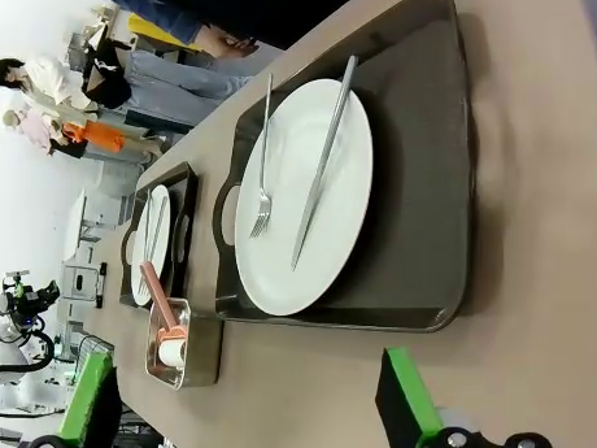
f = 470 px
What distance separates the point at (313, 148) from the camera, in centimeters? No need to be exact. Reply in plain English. In camera coordinates, the point at (313, 148) has a depth of 52 cm.
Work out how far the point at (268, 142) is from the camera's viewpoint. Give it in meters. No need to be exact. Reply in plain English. Seen from the camera, the point at (268, 142) lies at a depth of 0.61 m.
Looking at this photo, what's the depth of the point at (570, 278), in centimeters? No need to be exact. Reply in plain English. Relative to the camera, the point at (570, 278) sits at a depth of 26 cm.
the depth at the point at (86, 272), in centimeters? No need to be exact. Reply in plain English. The distance from the camera to the point at (86, 272) is 244 cm.
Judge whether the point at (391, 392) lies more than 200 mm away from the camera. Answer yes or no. No
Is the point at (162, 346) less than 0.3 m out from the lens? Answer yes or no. No
